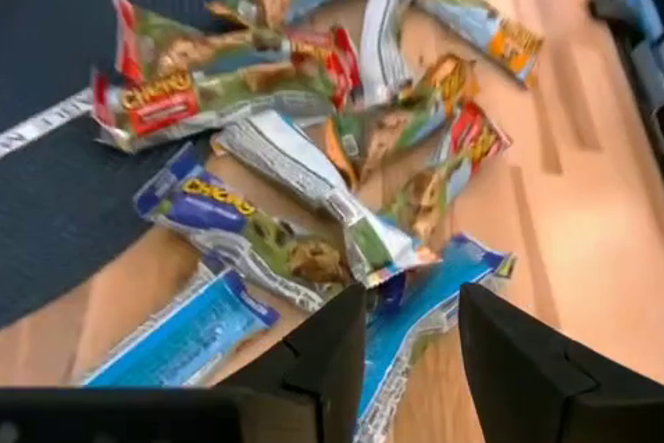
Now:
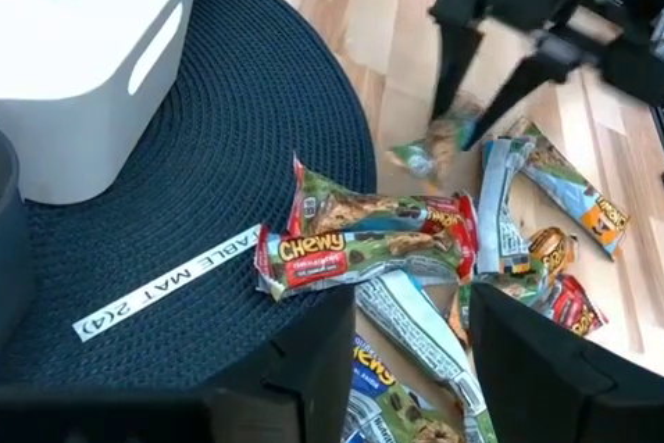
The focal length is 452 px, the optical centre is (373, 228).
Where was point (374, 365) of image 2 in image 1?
[231, 199]
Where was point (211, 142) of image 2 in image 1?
[36, 1]
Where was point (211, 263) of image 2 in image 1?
[49, 124]
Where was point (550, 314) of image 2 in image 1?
[447, 141]
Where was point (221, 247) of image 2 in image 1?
[59, 108]
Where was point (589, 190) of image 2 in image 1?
[492, 13]
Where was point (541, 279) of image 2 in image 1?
[433, 104]
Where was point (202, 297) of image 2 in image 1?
[42, 159]
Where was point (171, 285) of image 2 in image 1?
[1, 150]
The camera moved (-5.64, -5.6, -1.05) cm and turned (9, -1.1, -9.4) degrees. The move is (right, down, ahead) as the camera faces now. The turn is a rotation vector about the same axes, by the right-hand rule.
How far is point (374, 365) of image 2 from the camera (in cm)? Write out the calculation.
In image 1: (231, 199)
Lens distortion: small
Without the rotation = (231, 199) rotated by (-9, 1.1, 9.4) degrees = (241, 248)
Disparity in x = 241 - 374 = -133 px
Pixels from centre = 241 - 373 = -132 px
Depth = (focal length * move right - pixels from centre * move ahead) / disparity = (452 * (-5.64) - (-132) * (-1.05)) / (-133) = (-2549.28 - 138.6) / (-133) = -2687.88 / (-133) = 20.2 cm
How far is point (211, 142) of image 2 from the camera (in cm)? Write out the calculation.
In image 1: (36, 1)
Lens distortion: small
Without the rotation = (36, 1) rotated by (-9, 1.1, 9.4) degrees = (104, 40)
Disparity in x = 104 - 211 = -107 px
Pixels from centre = 104 - 373 = -269 px
Depth = (focal length * move right - pixels from centre * move ahead) / disparity = (452 * (-5.64) - (-269) * (-1.05)) / (-107) = (-2549.28 - 282.45) / (-107) = -2831.73 / (-107) = 26.5 cm
